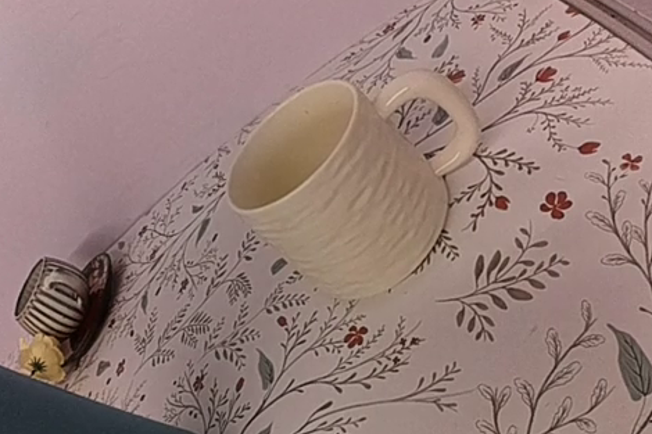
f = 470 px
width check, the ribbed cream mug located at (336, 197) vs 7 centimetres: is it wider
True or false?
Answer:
true
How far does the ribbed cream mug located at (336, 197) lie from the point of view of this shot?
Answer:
about 0.212 metres
